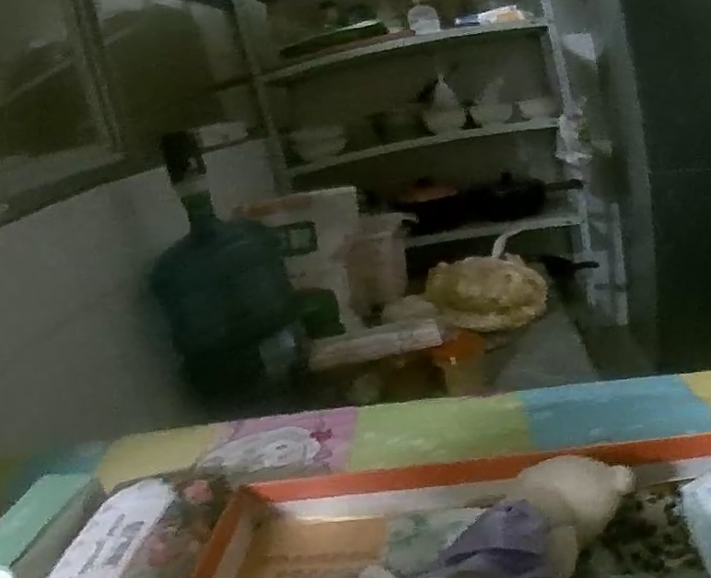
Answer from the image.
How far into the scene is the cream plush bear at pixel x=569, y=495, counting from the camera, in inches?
8.4in, roughly.
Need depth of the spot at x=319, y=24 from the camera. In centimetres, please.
About 209.5cm from the camera.
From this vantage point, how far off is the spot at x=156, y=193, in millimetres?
It's roughly 1182mm from the lens.
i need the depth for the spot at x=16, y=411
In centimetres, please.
66.9cm from the camera.
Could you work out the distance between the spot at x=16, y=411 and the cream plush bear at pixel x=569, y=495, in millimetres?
Best guess: 724mm.
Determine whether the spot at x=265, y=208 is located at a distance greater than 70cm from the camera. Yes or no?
Yes
